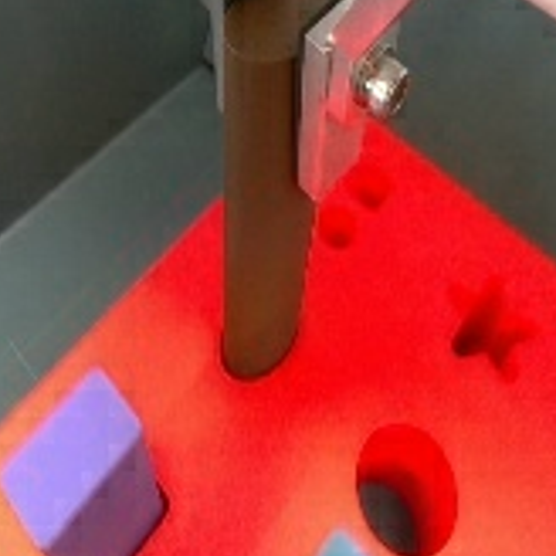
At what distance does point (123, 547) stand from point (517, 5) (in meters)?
0.254

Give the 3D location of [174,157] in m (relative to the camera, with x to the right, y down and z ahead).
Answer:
(-0.062, -0.054, 0.313)

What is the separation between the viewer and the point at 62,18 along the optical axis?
10.39 inches

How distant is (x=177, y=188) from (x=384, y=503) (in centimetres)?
16.8

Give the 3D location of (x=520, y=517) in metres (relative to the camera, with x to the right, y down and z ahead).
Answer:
(0.083, 0.062, 0.189)

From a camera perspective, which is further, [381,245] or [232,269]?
[381,245]

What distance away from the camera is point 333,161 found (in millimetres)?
131

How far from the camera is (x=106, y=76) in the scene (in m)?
0.296

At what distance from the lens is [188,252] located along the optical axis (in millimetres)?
225

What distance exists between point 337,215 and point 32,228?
16.6cm

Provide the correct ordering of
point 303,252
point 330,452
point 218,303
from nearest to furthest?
point 303,252 → point 330,452 → point 218,303

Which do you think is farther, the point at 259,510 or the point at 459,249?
the point at 459,249

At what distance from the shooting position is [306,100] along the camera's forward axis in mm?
115

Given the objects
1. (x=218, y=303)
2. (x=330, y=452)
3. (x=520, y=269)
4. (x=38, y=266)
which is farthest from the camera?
(x=38, y=266)

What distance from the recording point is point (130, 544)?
0.554ft

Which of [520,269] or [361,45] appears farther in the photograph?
[520,269]

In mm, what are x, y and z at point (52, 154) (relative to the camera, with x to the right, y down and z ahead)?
(-125, -52, 286)

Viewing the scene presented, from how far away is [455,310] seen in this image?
0.235m

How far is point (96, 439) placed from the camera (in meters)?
0.138

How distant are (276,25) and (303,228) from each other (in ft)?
0.163

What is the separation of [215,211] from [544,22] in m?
0.176

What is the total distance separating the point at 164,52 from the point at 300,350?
18.6cm

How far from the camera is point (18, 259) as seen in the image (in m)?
0.275
